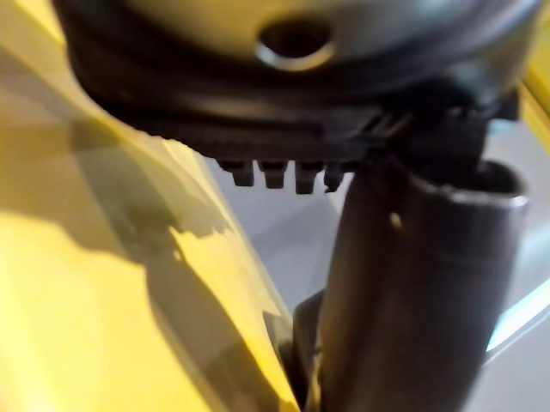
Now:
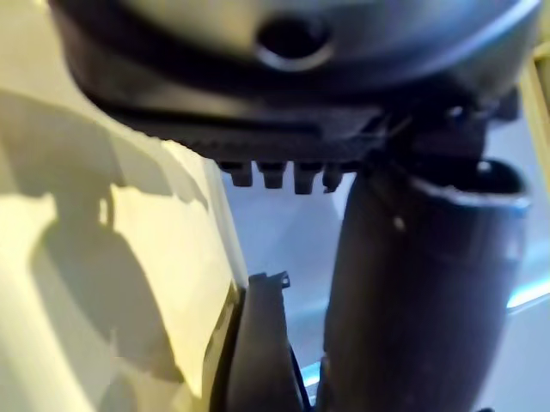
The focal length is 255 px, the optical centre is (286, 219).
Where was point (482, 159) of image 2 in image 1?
on the gripper
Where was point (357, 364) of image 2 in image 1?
on the gripper
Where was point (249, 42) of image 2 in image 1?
moved
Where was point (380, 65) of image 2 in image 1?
on the gripper
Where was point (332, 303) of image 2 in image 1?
on the gripper
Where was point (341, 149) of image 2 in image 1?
on the gripper
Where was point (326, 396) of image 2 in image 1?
on the gripper
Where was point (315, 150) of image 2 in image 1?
on the gripper
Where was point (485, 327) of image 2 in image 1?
on the gripper
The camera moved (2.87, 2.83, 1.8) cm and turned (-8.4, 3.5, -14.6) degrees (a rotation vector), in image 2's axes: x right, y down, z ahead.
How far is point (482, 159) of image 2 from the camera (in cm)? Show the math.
Same point in image 1: it moves with the camera, so can't triangulate
Estimated depth ≈ 5.8 cm
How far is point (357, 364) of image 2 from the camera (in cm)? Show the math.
Same point in image 1: it moves with the camera, so can't triangulate
Estimated depth ≈ 6.7 cm
